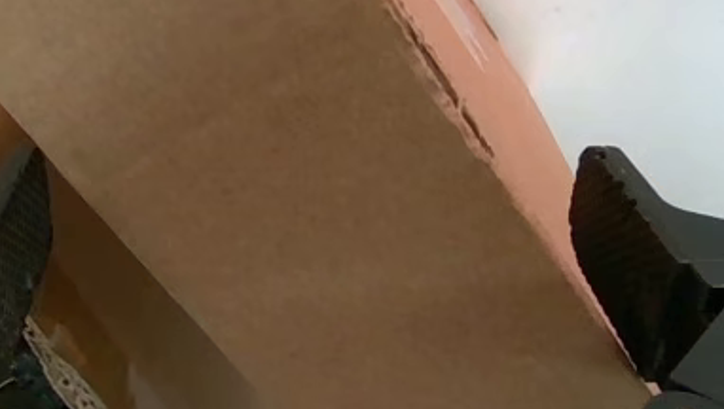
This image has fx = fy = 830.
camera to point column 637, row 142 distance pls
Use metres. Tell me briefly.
Relative to the camera, point column 637, row 142 sits at a depth of 0.419 m.

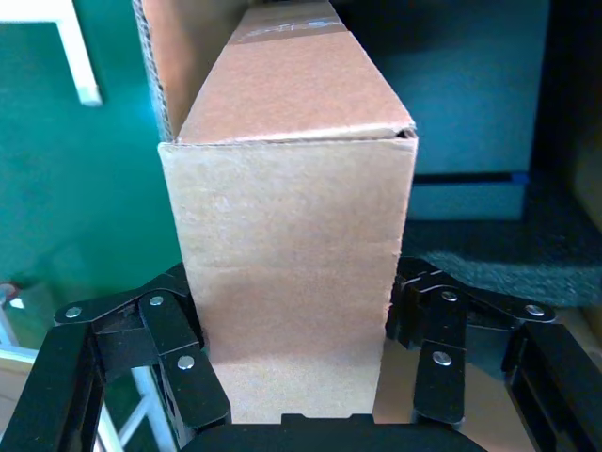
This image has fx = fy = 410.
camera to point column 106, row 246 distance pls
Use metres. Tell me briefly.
Relative to the camera, point column 106, row 246 sits at a depth of 1.246 m.

